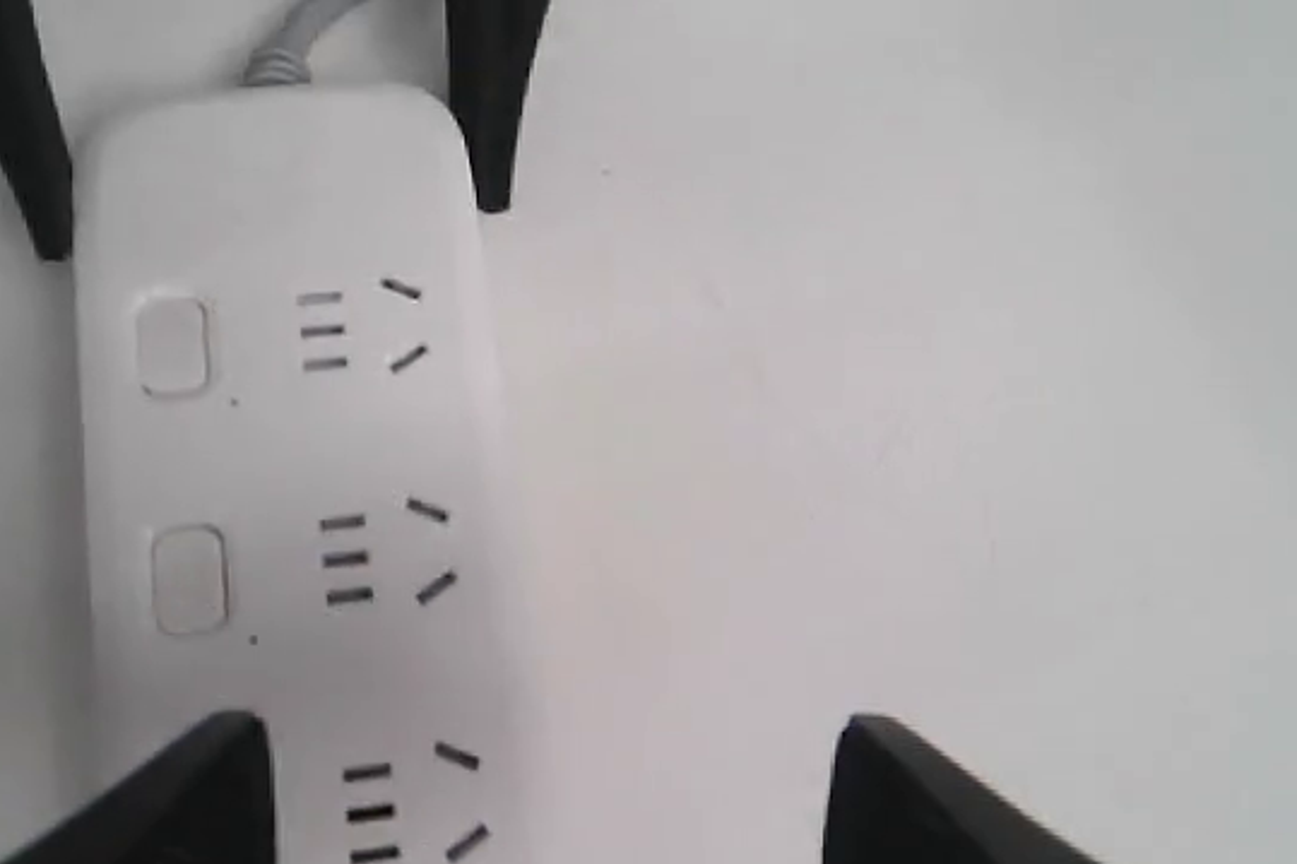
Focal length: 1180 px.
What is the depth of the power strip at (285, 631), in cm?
18.9
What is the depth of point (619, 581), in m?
0.226
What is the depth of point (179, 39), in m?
0.250
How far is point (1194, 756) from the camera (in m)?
0.225
